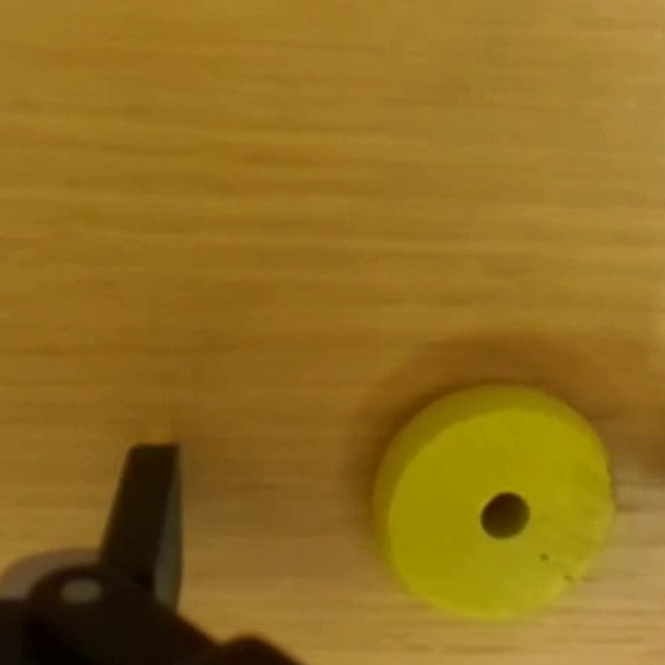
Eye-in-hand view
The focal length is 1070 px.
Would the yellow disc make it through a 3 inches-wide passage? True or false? True.
